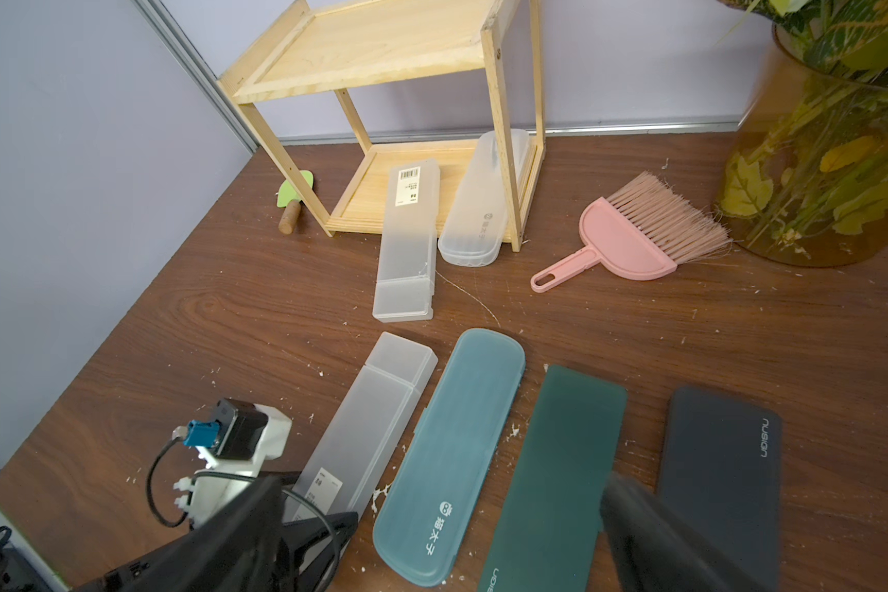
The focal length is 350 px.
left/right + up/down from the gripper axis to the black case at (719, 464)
right by 21.4 cm, then down by 12.8 cm
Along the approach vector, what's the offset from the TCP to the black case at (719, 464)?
11.9 cm
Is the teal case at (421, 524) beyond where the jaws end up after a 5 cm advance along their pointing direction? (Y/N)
Y
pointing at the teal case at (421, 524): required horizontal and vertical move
left by 0.8 cm, then down by 20.8 cm
